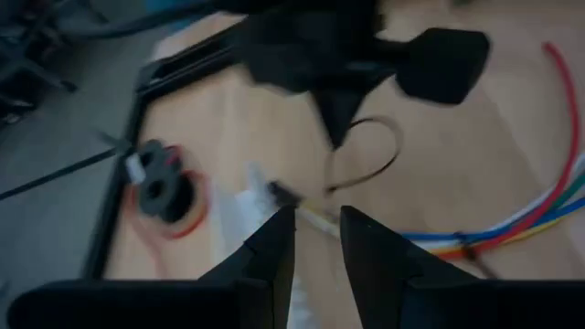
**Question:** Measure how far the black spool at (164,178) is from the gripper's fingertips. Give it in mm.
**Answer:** 297

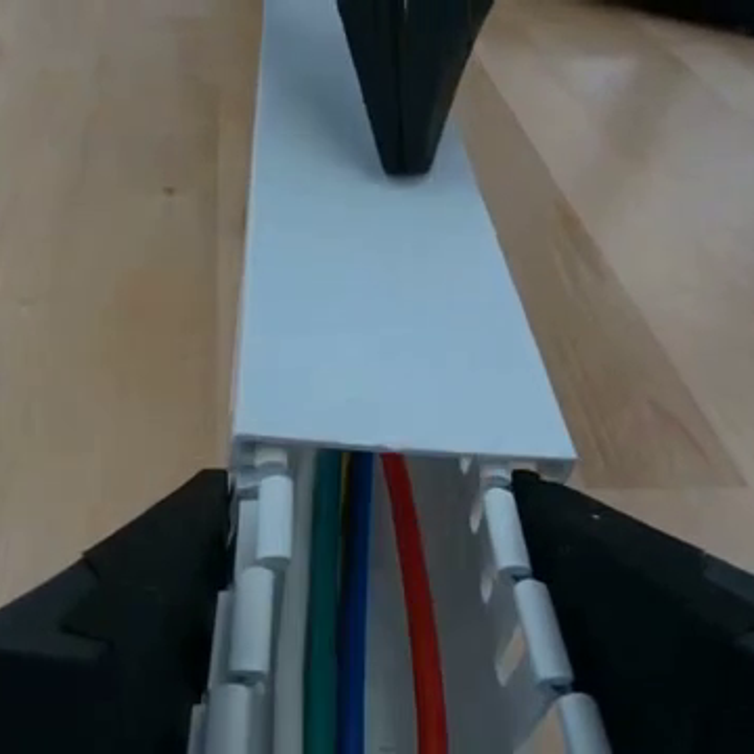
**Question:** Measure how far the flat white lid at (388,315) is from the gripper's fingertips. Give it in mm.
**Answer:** 32

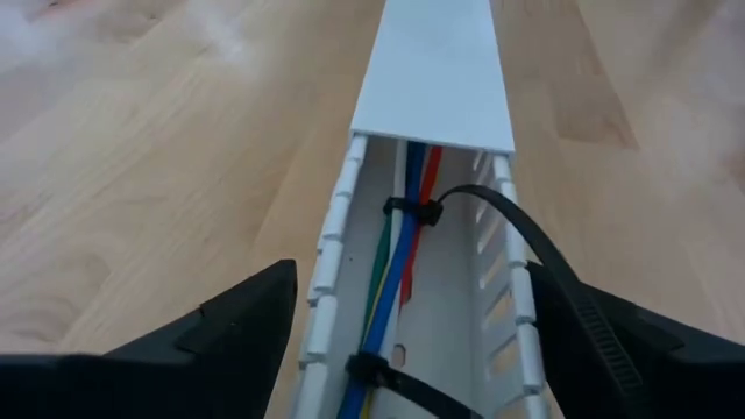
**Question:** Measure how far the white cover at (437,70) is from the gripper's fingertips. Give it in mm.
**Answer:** 80

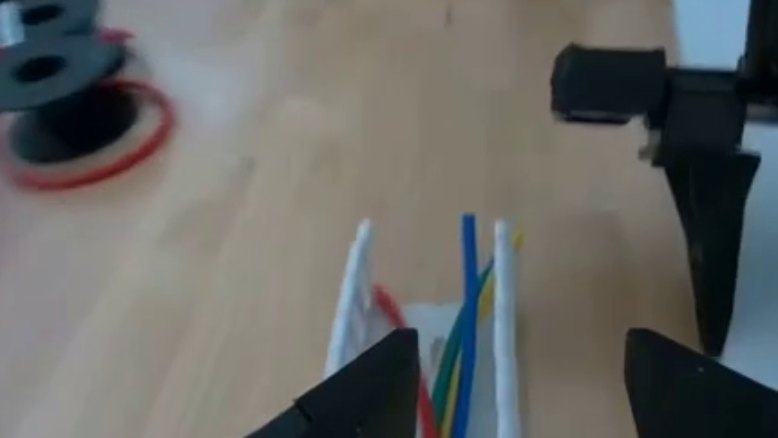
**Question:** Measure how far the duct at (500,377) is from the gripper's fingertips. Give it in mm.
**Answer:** 93

